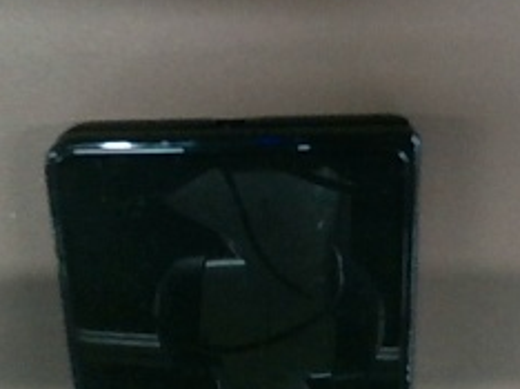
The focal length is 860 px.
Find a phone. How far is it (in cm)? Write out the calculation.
Location: (238, 252)
Edges: (77, 384), (410, 379)
Size in the image = √((410 - 77)² + (384 - 379)²) = 333 px
True size ≈ 6.8 cm
Distance from the camera = focal length · true size / size in the image = 860 · 6.8 / 333 = 17.6 cm
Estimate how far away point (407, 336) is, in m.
0.173
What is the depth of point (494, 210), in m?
0.178
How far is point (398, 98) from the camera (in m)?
0.169
